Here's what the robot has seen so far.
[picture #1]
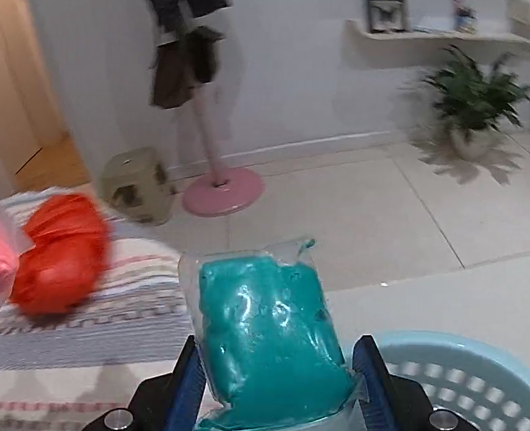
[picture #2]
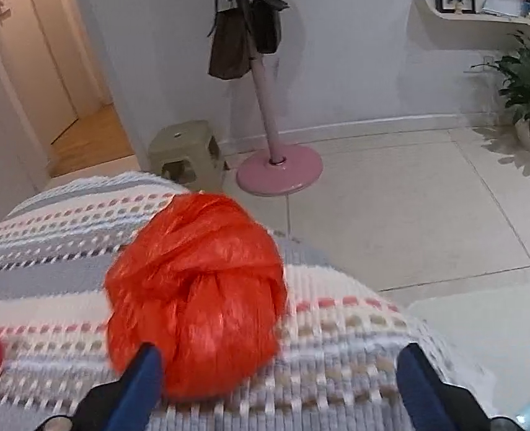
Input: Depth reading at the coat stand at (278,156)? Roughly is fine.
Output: 1.6 metres
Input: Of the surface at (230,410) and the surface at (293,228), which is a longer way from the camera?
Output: the surface at (293,228)
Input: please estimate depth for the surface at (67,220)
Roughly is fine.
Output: 0.3 metres
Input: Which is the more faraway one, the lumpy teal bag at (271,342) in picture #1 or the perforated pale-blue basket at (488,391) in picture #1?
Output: the perforated pale-blue basket
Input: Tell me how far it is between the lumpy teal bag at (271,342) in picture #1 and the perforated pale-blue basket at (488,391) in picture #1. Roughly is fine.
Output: 0.3 metres
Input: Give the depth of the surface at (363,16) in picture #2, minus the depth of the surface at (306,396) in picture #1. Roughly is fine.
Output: 1.3 metres
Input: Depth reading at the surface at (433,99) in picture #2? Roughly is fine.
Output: 1.6 metres
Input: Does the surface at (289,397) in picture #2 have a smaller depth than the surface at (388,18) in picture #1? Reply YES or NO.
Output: YES
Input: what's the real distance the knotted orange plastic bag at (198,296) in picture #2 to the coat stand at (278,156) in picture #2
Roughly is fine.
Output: 1.5 metres
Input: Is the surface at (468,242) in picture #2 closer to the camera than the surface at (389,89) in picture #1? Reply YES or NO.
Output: YES
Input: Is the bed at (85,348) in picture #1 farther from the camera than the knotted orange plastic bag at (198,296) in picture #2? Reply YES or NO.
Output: YES
